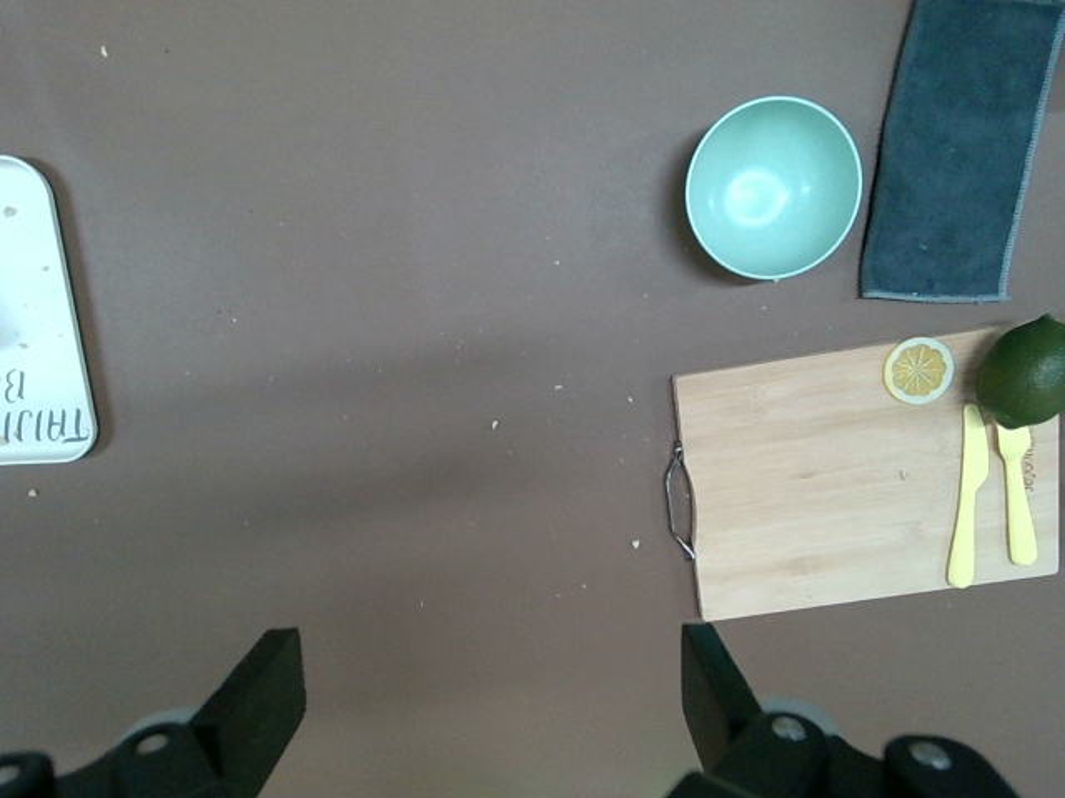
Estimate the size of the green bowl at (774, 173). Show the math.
True span ≈ 13.5 cm
Edges: (773, 97), (773, 278)
Apparent span = 278 - 97 = 181 px
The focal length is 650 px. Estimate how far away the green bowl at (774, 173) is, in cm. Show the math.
Distance from the camera = focal length · true span / apparent span = 650 · 13.5 / 181 = 48.5 cm
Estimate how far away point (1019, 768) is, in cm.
63.5
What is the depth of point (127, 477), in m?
0.595
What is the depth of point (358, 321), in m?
0.563
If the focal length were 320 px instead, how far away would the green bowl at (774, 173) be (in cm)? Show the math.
Distance from the camera = focal length · true span / apparent span = 320 · 13.5 / 181 = 23.9 cm
